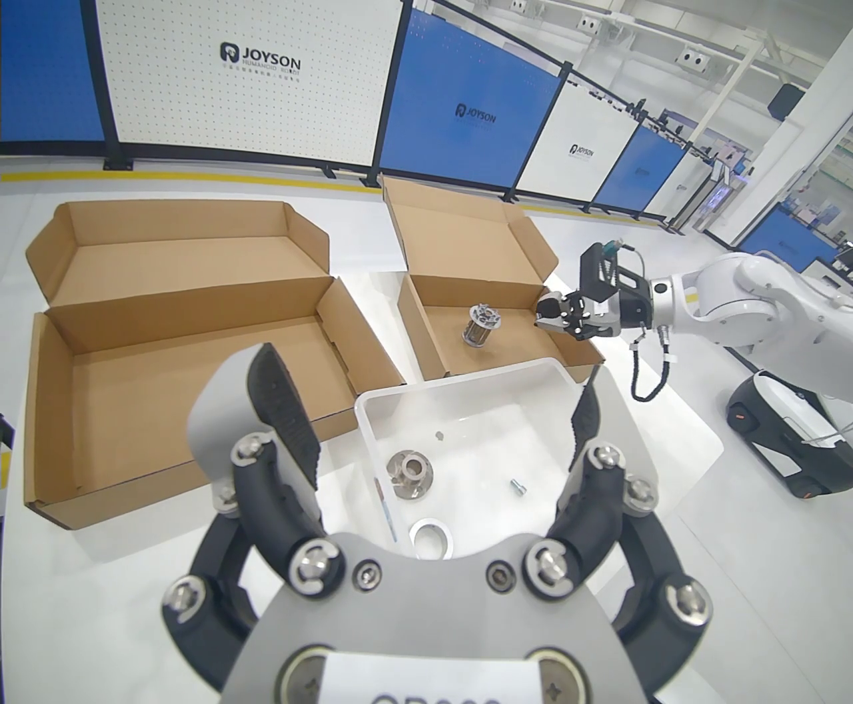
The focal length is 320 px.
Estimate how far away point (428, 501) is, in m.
0.373
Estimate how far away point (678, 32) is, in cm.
307.2
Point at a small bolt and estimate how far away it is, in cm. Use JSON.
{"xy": [516, 486], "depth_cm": 41.4}
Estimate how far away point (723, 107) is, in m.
3.298
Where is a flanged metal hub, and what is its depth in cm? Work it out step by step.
Location: (411, 473)
Endpoints: (403, 451), (419, 498)
Size in the image = √((419 − 403)² + (498 − 451)²) = 50 px
Actual size ≈ 5.7 cm
Distance from the camera = focal length × actual size / size in the image = 320 × 5.7 / 50 = 36.5 cm
